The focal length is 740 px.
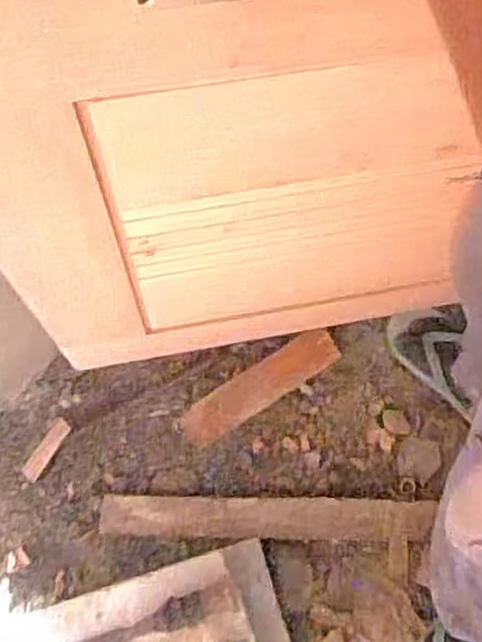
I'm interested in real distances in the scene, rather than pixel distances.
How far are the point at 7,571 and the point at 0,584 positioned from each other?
0.02 meters

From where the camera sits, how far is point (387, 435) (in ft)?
3.86

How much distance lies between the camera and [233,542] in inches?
43.61

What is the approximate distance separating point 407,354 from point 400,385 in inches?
1.97

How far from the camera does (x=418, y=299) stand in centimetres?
106.2

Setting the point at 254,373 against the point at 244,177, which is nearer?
the point at 244,177

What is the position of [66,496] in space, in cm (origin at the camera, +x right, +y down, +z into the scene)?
(-26.0, 26.0, 113.8)

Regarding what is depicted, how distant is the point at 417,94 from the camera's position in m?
0.61

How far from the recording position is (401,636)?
43.37 inches

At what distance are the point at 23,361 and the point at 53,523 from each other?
0.26m

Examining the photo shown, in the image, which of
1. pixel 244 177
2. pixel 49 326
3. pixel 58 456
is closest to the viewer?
pixel 244 177

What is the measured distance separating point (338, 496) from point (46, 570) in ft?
1.44

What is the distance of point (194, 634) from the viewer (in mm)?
954

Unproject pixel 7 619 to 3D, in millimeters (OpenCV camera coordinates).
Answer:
(-338, 429, 1126)

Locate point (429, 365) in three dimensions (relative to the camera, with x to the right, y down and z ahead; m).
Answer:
(0.302, 0.070, 1.190)

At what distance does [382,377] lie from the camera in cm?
119.9

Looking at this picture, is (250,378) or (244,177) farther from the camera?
(250,378)

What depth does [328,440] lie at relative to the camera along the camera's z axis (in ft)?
3.86

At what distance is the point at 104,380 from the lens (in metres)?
1.19

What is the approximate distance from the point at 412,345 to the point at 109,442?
50.4 centimetres

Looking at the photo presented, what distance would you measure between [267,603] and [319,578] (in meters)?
0.09

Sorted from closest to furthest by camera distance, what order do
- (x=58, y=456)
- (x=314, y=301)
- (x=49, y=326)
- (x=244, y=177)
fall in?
(x=244, y=177)
(x=49, y=326)
(x=314, y=301)
(x=58, y=456)

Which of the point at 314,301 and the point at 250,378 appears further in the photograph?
the point at 250,378
